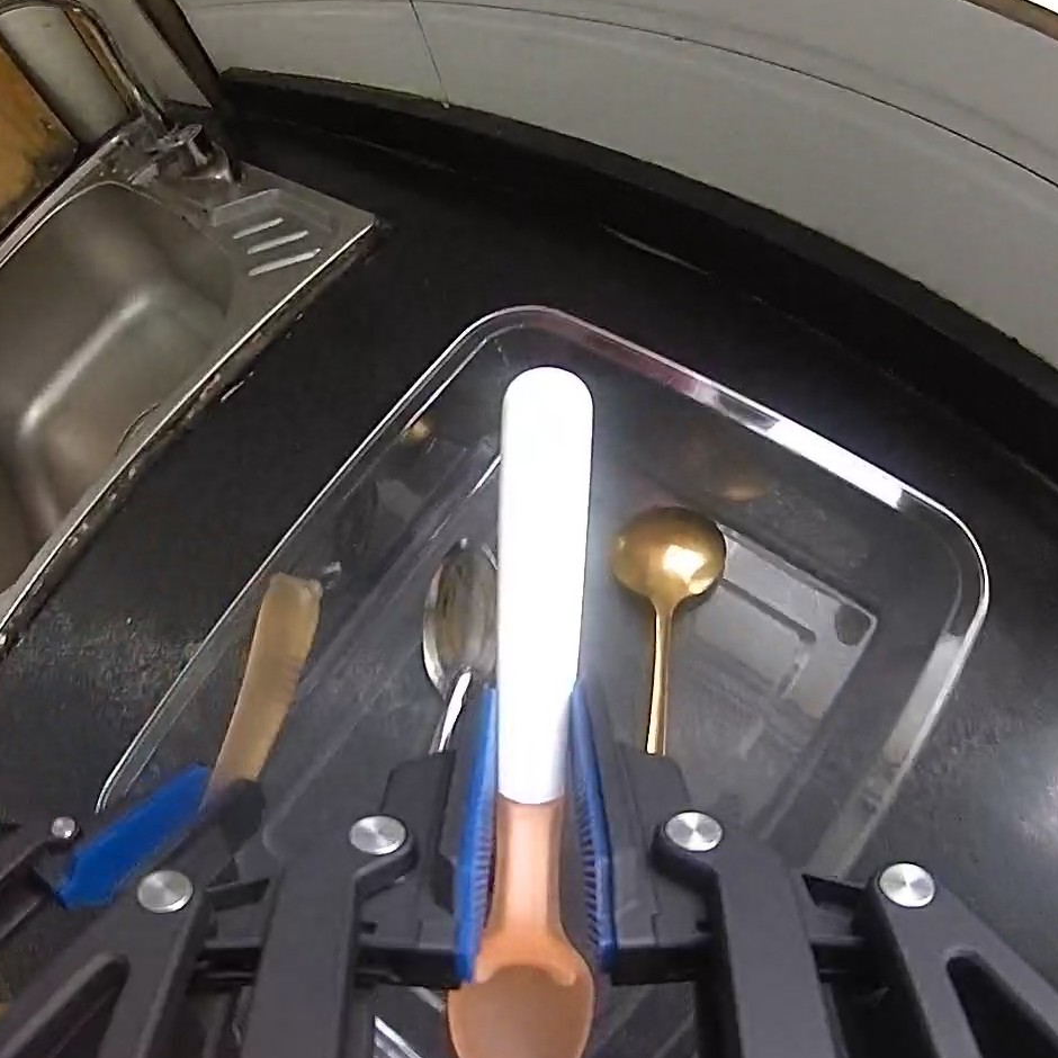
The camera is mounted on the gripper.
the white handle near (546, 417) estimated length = 8.6 cm
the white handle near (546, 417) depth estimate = 13.8 cm
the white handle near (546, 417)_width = 1.6 cm
